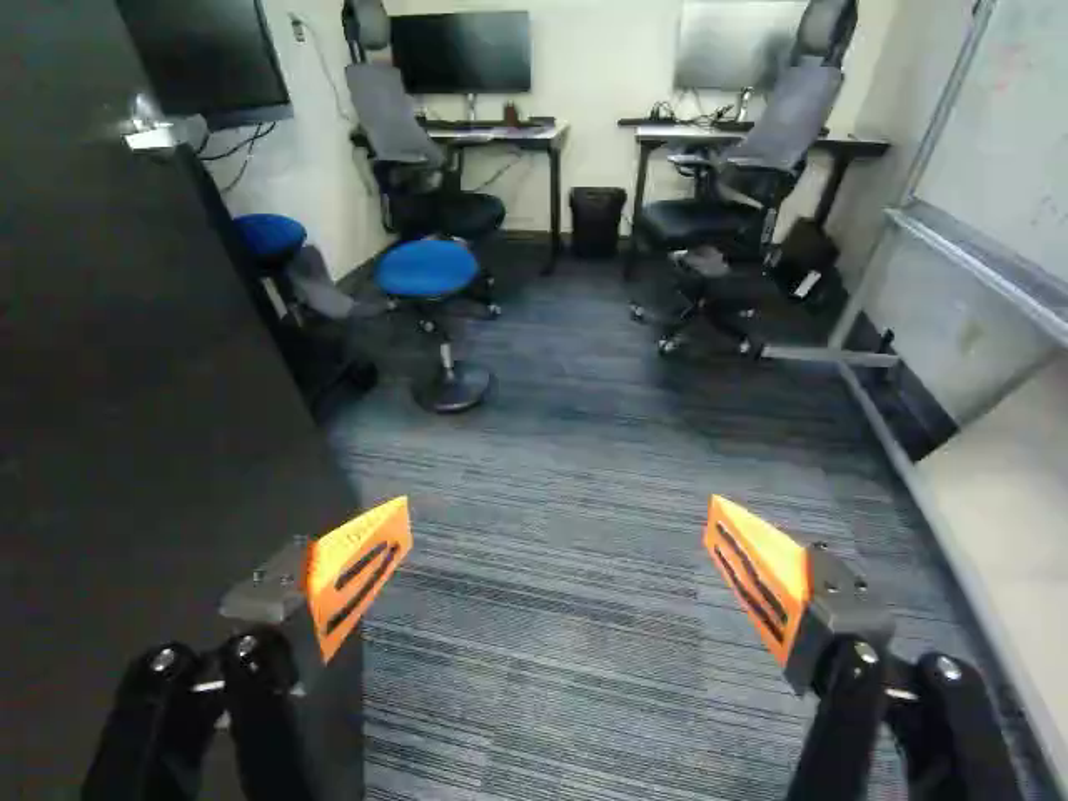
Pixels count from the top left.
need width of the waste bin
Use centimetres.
30
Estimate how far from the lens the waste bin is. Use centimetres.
259
